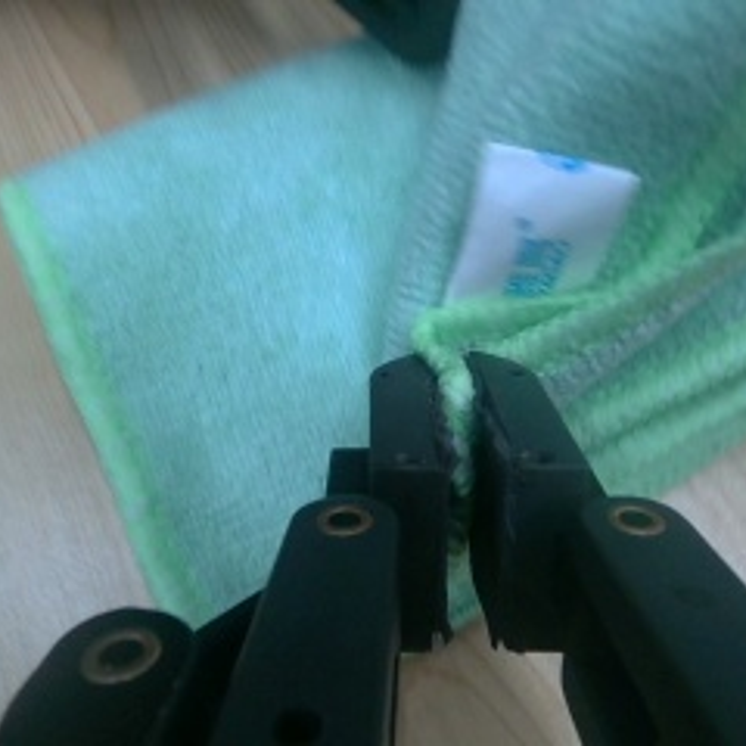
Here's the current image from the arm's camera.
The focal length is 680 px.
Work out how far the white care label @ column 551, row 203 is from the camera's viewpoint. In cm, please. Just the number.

9.6

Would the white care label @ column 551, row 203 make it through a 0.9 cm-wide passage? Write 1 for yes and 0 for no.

0

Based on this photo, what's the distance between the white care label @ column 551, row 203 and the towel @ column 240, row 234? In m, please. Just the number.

0.062

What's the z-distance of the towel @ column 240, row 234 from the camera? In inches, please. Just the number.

5.1

